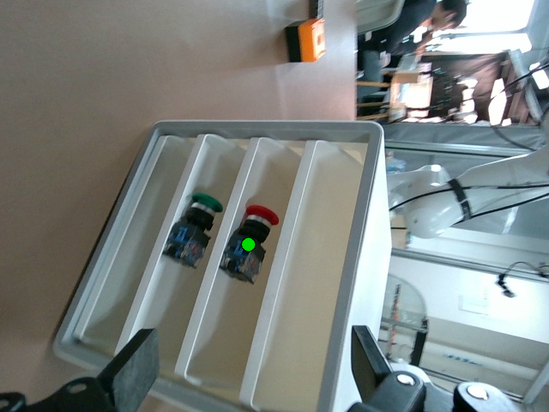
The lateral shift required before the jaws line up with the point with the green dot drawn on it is 1.9 cm to the left.
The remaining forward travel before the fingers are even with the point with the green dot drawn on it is 17.3 cm.
